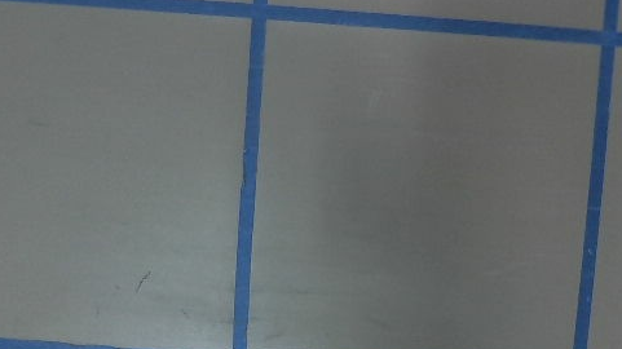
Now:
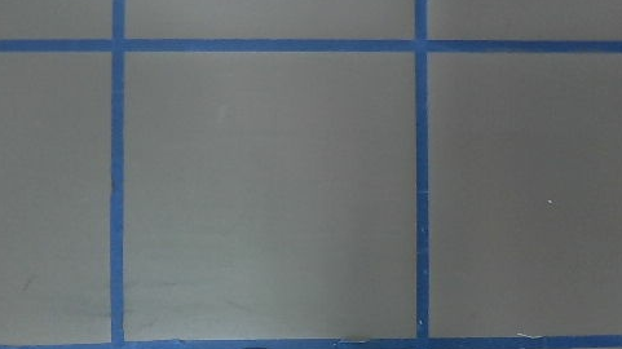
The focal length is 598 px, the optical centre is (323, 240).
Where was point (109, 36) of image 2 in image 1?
[249, 0]
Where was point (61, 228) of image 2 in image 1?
[183, 220]
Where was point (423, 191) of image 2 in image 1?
[595, 208]
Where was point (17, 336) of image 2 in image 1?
[127, 338]
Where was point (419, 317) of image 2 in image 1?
[576, 348]
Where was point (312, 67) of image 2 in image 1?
[482, 55]
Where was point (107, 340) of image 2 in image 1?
out of view
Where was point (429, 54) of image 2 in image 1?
[618, 50]
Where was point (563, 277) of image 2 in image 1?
out of view
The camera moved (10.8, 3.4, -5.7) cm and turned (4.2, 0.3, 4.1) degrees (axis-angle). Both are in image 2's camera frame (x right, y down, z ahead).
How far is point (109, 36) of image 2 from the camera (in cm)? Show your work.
Match in image 1: (249, 0)
Lens distortion: small
Corrected for the turn = (249, 0) rotated by (-4.2, -0.3, -4.1) degrees = (233, 55)
Disparity in x = 233 − 109 = 124 px
Pixels from centre = 233 − 323 = -90 px
Depth = (focal length × move right − pixels from centre × move ahead) / disparity = (598 × 10.8 − (-90) × (-5.7)) / 124 = (6458.4 − 513) / 124 = 5945.4 / 124 = 47.9 cm
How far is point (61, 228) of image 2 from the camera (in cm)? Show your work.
Match in image 1: (183, 220)
Lens distortion: small
Corrected for the turn = (183, 220) rotated by (-4.2, -0.3, -4.1) degrees = (180, 274)
Disparity in x = 180 − 61 = 119 px
Pixels from centre = 180 − 323 = -143 px
Depth = (focal length × move right − pixels from centre × move ahead) / disparity = (598 × 10.8 − (-143) × (-5.7)) / 119 = (6458.4 − 815.1) / 119 = 5643.3 / 119 = 47.4 cm
